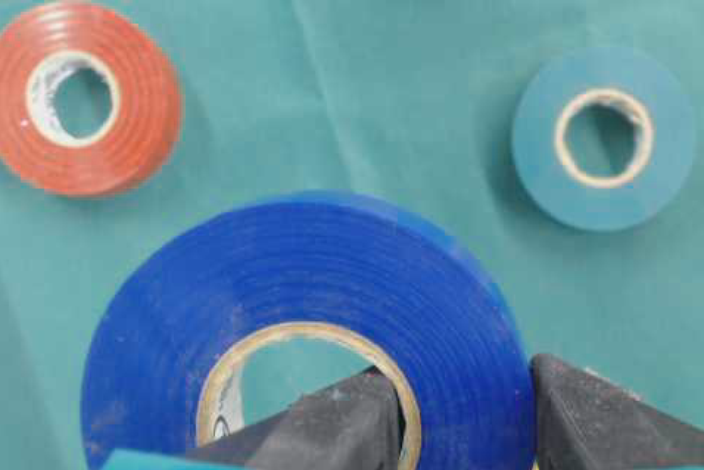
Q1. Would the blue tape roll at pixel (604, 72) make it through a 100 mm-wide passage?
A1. yep

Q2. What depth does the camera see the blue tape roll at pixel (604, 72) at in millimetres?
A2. 367 mm

